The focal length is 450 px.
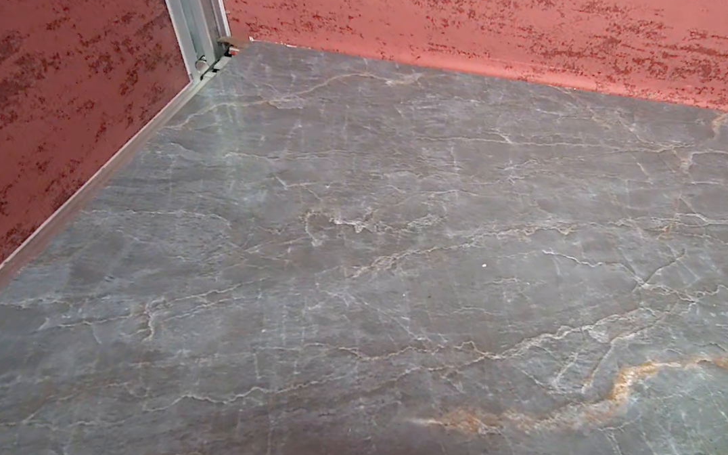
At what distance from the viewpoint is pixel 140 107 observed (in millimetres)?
434

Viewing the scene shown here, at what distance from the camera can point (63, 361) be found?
0.232 m

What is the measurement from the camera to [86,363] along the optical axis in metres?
0.231

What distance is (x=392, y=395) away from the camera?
0.206 meters

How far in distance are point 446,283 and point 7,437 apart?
192 millimetres

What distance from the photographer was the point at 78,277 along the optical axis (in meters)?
0.265

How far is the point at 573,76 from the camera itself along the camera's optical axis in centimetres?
40.8

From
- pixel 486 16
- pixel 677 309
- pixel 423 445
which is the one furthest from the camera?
pixel 486 16

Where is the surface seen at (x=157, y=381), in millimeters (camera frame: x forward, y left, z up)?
(221, 86, -63)

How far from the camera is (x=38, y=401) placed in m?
0.220

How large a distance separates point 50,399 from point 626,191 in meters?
0.328

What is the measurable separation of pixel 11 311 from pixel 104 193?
0.260 feet

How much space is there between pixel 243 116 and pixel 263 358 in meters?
0.196

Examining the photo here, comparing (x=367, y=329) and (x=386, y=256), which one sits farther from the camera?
(x=386, y=256)

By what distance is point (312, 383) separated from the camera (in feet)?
0.700

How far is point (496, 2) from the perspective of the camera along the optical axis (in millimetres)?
389

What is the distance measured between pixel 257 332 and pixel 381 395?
0.068 m

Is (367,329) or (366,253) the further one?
(366,253)

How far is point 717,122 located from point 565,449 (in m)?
0.319

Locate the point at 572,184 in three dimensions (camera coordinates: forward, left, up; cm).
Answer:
(29.6, -14.6, 2.8)

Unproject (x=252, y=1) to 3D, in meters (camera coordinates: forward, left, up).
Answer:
(0.460, 0.099, 0.199)

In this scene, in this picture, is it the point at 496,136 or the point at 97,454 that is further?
the point at 496,136

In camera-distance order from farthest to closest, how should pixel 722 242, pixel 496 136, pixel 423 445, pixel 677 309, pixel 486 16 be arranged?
1. pixel 486 16
2. pixel 496 136
3. pixel 722 242
4. pixel 677 309
5. pixel 423 445
